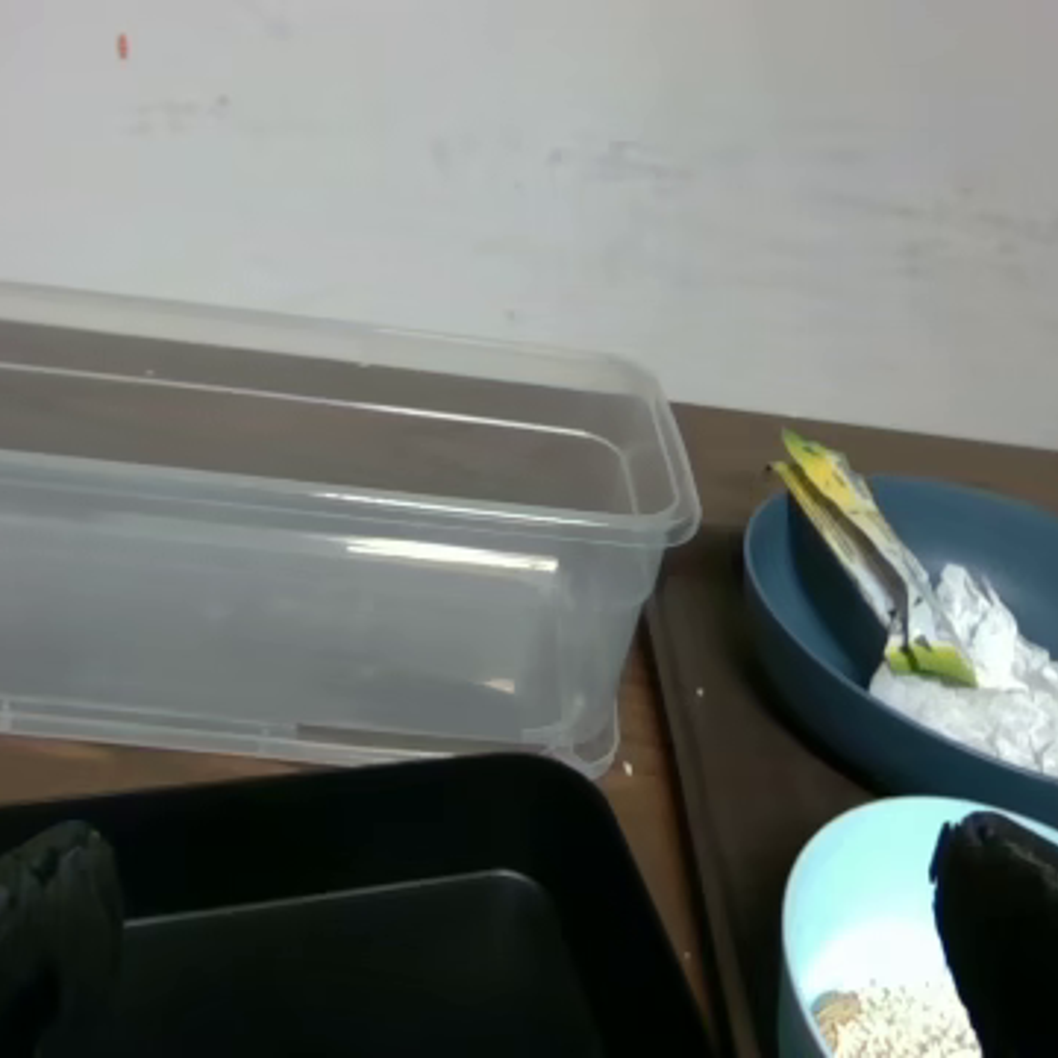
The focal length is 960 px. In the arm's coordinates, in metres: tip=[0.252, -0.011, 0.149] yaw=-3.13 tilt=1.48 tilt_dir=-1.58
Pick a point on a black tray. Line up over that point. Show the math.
Black tray: at (386, 909)
Going straight down, the gripper lands: below the image
Offset right in the image ≈ -0.013 m
Offset up in the image ≈ 0.111 m
Image right, in the arm's axes = (cos(yaw), sin(yaw)) = (cos(-3.13), sin(-3.13)) = (-1.000, -0.012)
Image up, in the arm's axes = (-sin(yaw), cos(yaw)) = (0.012, -1.000)
Move = offset right × image right + offset up × image up = -0.013 × (-1.000, -0.012) + 0.111 × (0.012, -1.000) = (0.014, -0.111) m
Target = tip + move = (0.252, -0.011) + (0.014, -0.111) = (0.266, -0.122) m
Distance to move = √(0.014² + (-0.111)²) = 0.112 m
Lined up before moving (within 0.02 m)? 0.112 ≥ 0.02, so no
